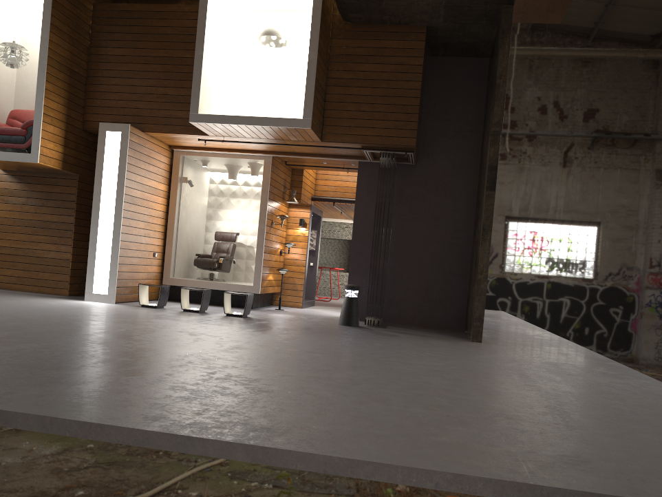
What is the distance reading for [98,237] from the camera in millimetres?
10516

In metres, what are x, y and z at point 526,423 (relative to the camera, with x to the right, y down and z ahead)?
(1.31, 1.17, 4.03)

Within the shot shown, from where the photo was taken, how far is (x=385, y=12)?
993cm

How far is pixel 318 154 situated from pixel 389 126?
5.90 ft

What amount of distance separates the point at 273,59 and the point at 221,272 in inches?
190

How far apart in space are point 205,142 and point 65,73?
2611mm

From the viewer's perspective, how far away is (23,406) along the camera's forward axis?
132 inches

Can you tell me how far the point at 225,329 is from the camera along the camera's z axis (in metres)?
8.03

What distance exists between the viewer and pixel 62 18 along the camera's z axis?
411 inches

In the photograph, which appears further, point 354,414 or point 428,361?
point 428,361

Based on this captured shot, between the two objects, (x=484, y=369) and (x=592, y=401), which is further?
(x=484, y=369)

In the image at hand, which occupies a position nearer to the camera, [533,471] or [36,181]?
[533,471]

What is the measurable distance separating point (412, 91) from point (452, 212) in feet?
8.02

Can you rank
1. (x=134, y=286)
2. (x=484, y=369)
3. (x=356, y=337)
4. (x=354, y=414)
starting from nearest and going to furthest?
(x=354, y=414) < (x=484, y=369) < (x=356, y=337) < (x=134, y=286)

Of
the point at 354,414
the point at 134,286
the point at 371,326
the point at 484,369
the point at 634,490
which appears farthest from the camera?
the point at 134,286

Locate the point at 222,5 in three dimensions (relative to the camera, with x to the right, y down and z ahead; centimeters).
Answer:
(-184, -412, 1055)

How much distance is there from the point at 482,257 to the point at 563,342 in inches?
107

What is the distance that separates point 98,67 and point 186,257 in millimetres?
4025

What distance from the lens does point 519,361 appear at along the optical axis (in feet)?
24.2

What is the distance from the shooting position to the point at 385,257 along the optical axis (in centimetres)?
1061

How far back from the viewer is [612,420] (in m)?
4.36

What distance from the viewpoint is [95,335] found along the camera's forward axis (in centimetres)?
637

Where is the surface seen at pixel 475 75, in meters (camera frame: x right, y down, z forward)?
(2.69, -3.21, 11.49)
